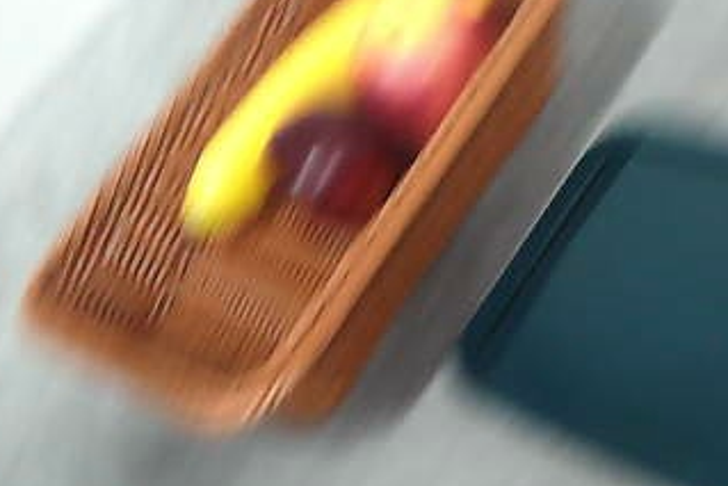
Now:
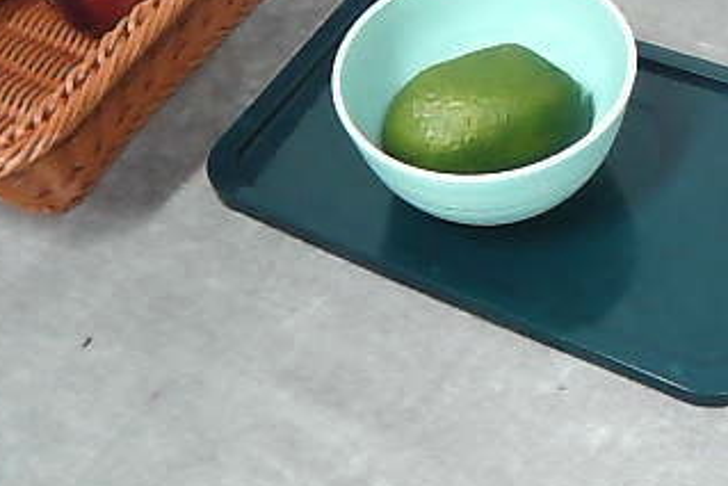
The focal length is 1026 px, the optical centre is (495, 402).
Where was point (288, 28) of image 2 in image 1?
[527, 194]
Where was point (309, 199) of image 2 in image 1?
[552, 394]
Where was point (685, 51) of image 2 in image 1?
out of view
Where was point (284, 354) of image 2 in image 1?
out of view
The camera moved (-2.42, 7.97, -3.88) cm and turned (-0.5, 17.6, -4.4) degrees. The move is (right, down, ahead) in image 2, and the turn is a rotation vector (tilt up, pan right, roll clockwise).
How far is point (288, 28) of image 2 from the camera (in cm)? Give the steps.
Match in image 1: (527, 194)
Lens distortion: small
Corrected for the turn = (527, 194) rotated by (0.5, -17.6, 4.4) degrees = (222, 168)
Shift in y = 168 - 28 = 140 px
Pixels from centre = 168 - 402 = -234 px
Depth = (focal length × move down - pixels from centre × move ahead) / shift = (1026 × 7.97 - (-234) × (-3.88)) / 140 = (8177.22 - 907.92) / 140 = 7269.3 / 140 = 51.9 cm
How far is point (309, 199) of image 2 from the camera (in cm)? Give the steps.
Match in image 1: (552, 394)
Lens distortion: small
Corrected for the turn = (552, 394) rotated by (0.5, -17.6, 4.4) degrees = (232, 377)
Shift in y = 377 - 199 = 178 px
Pixels from centre = 377 - 402 = -25 px
Depth = (focal length × move down - pixels from centre × move ahead) / shift = (1026 × 7.97 - (-25) × (-3.88)) / 178 = (8177.22 - 97) / 178 = 8080.22 / 178 = 45.4 cm
